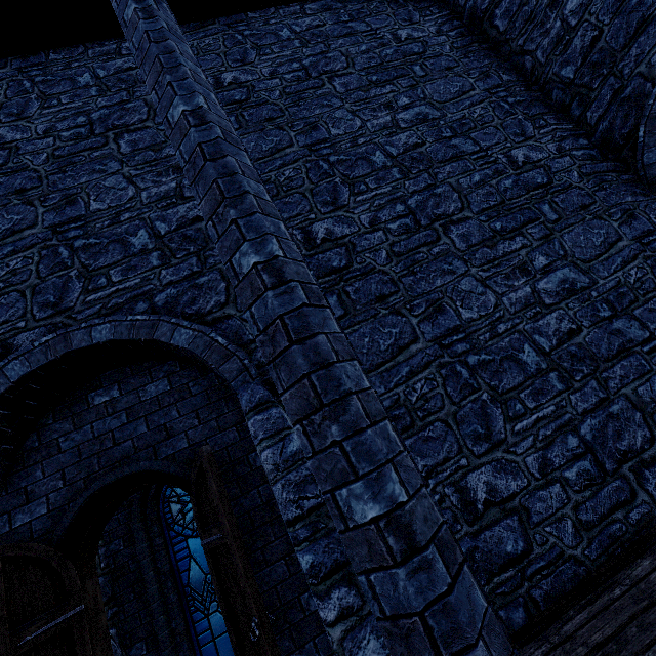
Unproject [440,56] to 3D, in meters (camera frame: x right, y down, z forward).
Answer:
(2.08, -5.02, 6.07)

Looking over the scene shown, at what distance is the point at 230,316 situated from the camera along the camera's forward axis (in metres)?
3.81

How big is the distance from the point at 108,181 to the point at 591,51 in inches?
292

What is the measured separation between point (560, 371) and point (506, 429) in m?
1.01

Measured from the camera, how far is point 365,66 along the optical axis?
584 cm

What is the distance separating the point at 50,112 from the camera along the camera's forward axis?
498cm

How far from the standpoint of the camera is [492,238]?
4.48m

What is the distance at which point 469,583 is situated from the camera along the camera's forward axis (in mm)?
1521

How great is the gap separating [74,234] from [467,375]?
5097 millimetres

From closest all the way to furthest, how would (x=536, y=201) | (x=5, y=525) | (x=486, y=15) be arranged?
(x=5, y=525) < (x=536, y=201) < (x=486, y=15)

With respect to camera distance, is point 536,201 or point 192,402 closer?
point 192,402

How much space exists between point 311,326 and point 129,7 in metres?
3.63

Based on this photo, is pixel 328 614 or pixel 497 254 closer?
pixel 328 614

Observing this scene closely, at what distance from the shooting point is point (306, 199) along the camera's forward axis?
15.0 feet

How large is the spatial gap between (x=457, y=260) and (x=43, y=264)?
5.14 metres

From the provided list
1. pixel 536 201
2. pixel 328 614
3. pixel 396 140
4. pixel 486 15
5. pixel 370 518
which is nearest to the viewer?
pixel 370 518

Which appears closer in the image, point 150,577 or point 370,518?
point 370,518

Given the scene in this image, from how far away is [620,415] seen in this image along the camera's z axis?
3611mm

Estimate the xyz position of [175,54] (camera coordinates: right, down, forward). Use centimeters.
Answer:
(-127, -228, 274)

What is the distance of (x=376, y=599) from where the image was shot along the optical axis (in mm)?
1482

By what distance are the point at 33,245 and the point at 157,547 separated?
478cm

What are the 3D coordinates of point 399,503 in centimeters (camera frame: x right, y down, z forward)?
(33, 82, 152)

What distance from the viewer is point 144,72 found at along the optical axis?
9.37 ft
